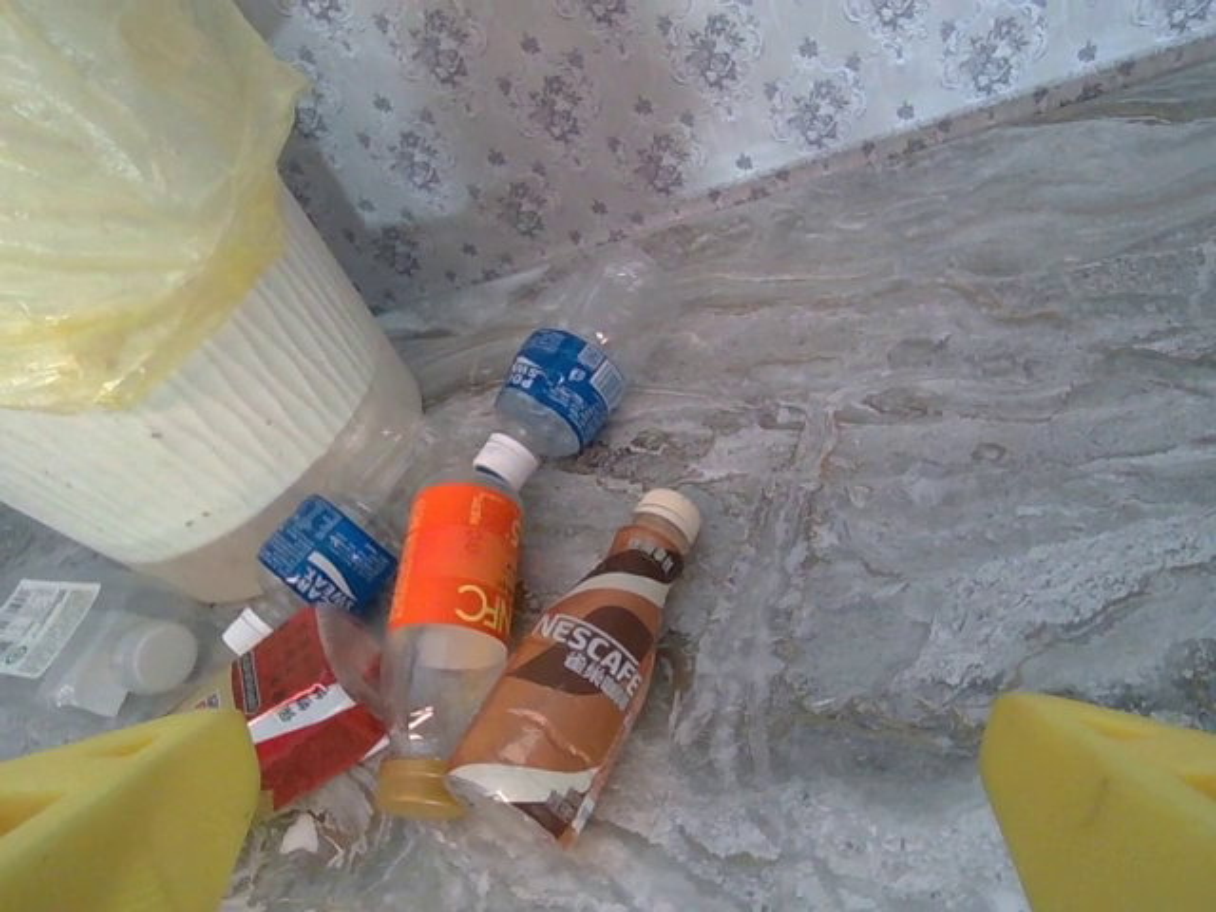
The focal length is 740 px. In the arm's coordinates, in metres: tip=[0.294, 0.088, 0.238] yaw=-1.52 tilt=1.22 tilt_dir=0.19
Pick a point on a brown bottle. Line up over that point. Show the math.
Brown bottle: pixel (538, 751)
Spot straight below the gripper: below the image
Error right in the image ≈ -0.093 m
Error up in the image ≈ 0.070 m
Image right, in the arm's axes = (cos(yaw), sin(yaw)) = (cos(-1.52), sin(-1.52)) = (0.051, -0.999)
Image up, in the arm's axes = (-sin(yaw), cos(yaw)) = (0.999, 0.051)
Move = error right × image right + error up × image up = -0.093 × (0.051, -0.999) + 0.070 × (0.999, 0.051) = (0.065, 0.096) m
Target = tip + move = (0.294, 0.088) + (0.065, 0.096) = (0.359, 0.184) m
Length of the move = √(0.065² + 0.096²) = 0.116 m
Lined up to begin with (within 0.02 m)? 0.116 ≥ 0.02, so no
